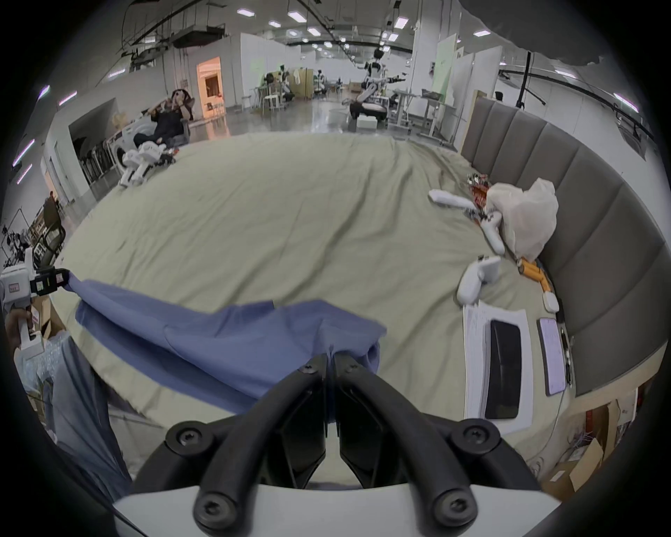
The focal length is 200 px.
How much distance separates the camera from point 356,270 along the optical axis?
31.6cm

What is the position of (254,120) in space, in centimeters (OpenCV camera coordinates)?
(-176.8, -323.2, 330.4)

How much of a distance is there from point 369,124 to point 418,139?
825mm

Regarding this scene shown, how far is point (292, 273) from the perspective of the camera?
30.6 centimetres

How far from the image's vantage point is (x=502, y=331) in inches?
9.34

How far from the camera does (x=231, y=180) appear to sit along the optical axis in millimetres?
495

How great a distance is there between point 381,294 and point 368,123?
3364 mm

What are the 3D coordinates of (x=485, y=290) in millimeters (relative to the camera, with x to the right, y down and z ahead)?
(276, 39, 297)

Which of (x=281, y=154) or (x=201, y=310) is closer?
(x=201, y=310)

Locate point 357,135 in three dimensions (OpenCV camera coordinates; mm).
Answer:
(103, -639, 809)

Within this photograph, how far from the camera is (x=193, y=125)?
12.329 feet

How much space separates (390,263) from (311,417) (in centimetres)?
28.7

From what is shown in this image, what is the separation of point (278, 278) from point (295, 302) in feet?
0.180

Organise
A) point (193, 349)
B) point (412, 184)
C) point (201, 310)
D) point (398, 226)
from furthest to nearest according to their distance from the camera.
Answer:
point (412, 184)
point (398, 226)
point (201, 310)
point (193, 349)

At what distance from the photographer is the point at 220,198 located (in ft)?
1.430

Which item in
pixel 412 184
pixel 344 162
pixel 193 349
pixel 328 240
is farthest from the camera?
pixel 344 162

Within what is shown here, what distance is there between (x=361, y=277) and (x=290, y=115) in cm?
463.2

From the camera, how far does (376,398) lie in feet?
0.198

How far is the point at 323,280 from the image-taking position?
30.1 cm

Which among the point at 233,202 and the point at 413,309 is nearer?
the point at 413,309

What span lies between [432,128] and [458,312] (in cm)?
387.7

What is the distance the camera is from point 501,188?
0.383m

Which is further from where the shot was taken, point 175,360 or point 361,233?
point 361,233
